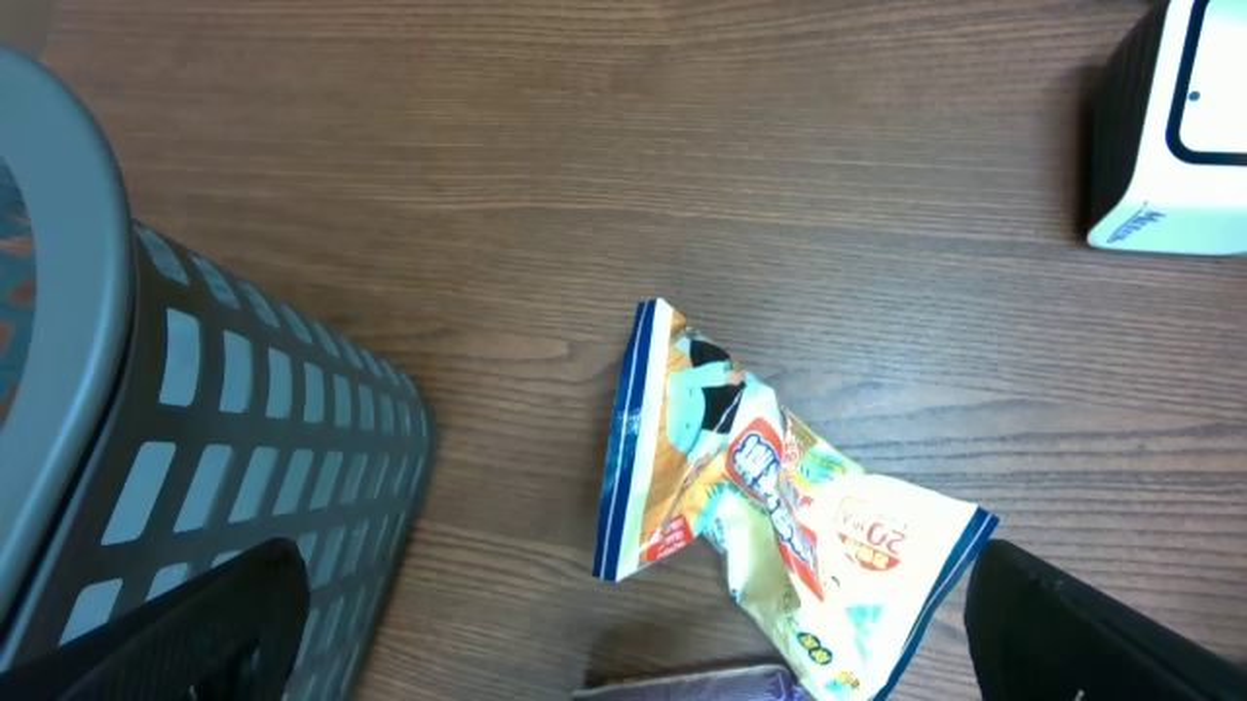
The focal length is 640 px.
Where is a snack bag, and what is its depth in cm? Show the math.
Position in the image: (850, 546)
Edge pixels: (613, 427), (924, 627)
Span in the image = √((924 − 613)² + (627 − 427)²) = 370 px
True span ≈ 18.1 cm
Depth = focal length × true span / span in the image = 640 × 18.1 / 370 = 31.3 cm
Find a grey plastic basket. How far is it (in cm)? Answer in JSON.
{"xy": [215, 431], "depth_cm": 18.4}
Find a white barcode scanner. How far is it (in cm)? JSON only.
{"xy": [1166, 197], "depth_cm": 30.3}
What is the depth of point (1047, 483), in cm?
34.4
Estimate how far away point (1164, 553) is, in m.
0.330
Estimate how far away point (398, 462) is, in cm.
32.8
